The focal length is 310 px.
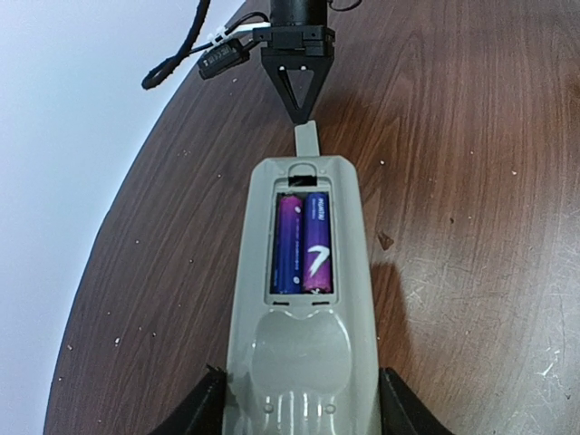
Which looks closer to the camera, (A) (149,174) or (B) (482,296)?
(B) (482,296)

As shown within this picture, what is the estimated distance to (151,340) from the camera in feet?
1.005

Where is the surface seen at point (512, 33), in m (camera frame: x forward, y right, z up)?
(0.251, 0.257, 0.231)

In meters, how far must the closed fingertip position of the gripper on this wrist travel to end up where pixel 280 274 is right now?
0.039

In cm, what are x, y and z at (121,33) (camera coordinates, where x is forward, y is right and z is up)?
(41.1, -31.8, 35.0)

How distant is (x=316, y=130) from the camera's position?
31.2 centimetres

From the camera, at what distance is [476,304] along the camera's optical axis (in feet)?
0.621

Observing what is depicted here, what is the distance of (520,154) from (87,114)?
0.598 metres

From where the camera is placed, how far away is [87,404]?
1.054 feet

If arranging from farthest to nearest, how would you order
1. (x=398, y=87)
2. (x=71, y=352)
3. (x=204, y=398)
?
(x=71, y=352) → (x=398, y=87) → (x=204, y=398)

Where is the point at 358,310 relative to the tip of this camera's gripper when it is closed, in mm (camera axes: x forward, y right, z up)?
(1, 18, 26)

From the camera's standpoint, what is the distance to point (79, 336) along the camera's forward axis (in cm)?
38.0

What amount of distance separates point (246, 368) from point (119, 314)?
356mm

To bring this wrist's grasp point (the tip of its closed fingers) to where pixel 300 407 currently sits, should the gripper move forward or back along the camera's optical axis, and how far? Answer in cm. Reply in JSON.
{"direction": "back", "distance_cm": 1.9}

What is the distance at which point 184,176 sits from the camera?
0.386 metres

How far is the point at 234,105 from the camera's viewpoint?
40.0 centimetres

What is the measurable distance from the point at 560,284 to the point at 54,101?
0.662 m

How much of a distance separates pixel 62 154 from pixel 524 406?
2.118ft

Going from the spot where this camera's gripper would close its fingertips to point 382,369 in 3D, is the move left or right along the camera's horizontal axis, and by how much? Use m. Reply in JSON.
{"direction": "right", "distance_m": 0.025}

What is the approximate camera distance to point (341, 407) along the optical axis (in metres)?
0.075

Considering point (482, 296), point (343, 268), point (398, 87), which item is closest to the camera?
point (343, 268)

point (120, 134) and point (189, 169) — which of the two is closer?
point (189, 169)

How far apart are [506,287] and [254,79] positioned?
40.4 cm

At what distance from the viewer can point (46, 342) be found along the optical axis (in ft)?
1.312

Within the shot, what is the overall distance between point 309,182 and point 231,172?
23.3 cm

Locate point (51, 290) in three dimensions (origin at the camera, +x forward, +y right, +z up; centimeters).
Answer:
(40.5, -43.2, -11.2)

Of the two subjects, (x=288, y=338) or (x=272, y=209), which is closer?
(x=288, y=338)
